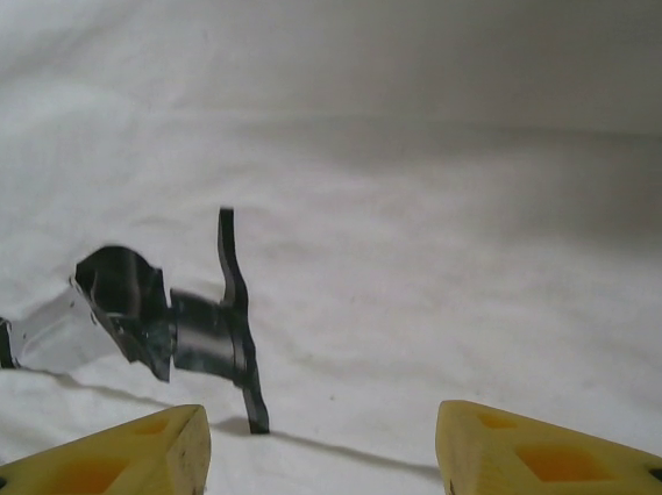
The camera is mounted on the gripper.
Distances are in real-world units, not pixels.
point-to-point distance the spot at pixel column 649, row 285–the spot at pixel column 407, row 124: 8 centimetres
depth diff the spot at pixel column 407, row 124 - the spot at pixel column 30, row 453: -17 centimetres
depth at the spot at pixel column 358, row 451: 18 centimetres
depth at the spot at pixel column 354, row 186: 15 centimetres
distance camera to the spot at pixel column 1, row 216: 23 centimetres
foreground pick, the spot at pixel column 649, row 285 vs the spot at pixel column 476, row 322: The spot at pixel column 649, row 285
